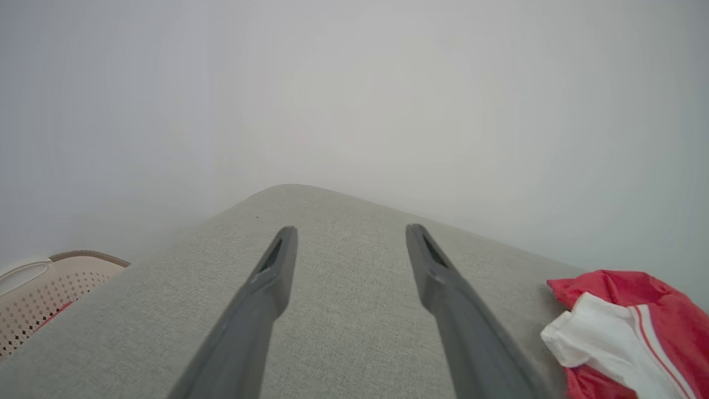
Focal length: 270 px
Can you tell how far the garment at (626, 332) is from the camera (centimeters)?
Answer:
Its depth is about 24.8 centimeters.
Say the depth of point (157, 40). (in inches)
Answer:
Roughly 23.1 inches from the viewpoint.
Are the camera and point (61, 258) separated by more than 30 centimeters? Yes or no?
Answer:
yes
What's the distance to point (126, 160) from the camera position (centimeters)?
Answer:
Roughly 60.7 centimeters from the viewpoint.
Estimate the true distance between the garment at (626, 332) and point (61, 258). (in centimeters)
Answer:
Just about 91.2 centimeters.
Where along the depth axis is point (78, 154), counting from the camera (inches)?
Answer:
Maybe 20.2 inches.
